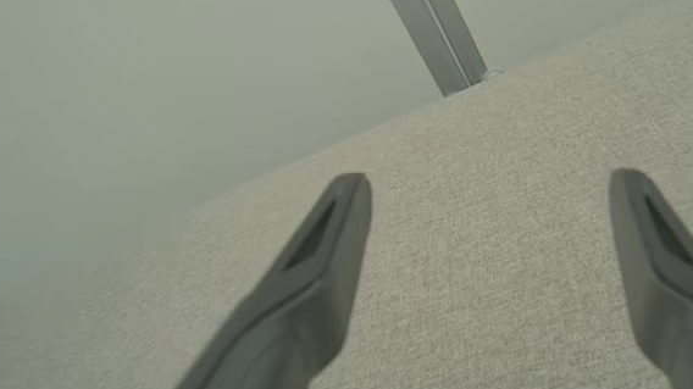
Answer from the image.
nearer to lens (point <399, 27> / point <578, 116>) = point <578, 116>
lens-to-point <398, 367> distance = 285 mm
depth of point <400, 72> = 777 mm
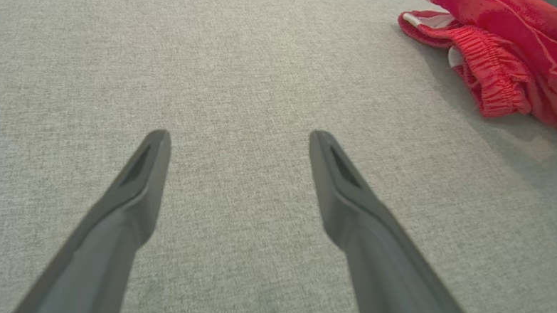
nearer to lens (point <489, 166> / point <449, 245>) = point <449, 245>
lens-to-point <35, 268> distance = 129 mm
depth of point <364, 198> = 87 mm
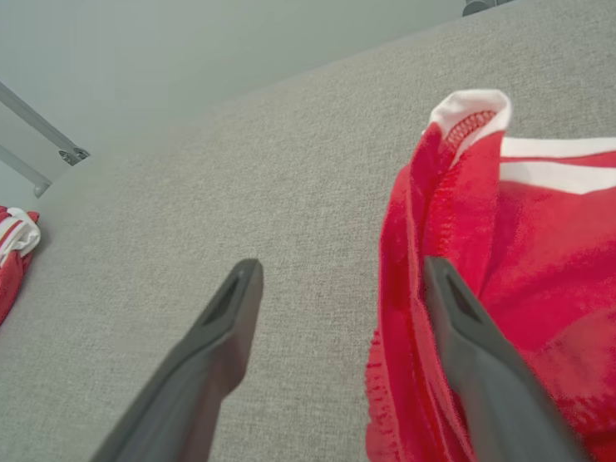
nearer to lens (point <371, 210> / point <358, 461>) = point <358, 461>
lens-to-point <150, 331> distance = 255 mm
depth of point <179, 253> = 287 mm
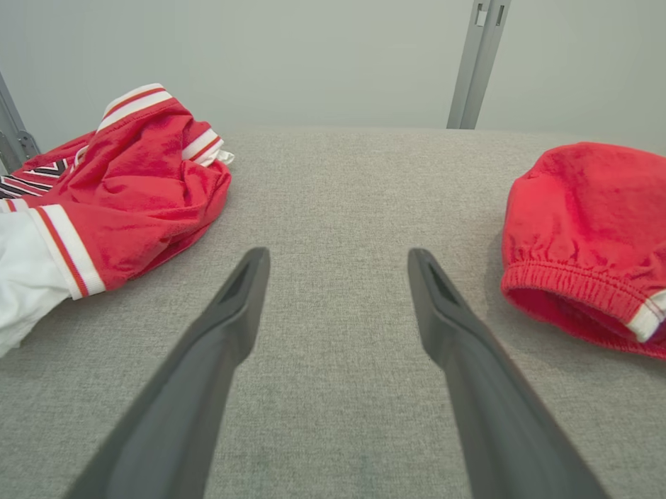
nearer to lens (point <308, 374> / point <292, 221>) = point <308, 374>
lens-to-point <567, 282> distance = 174 mm
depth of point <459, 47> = 674 mm
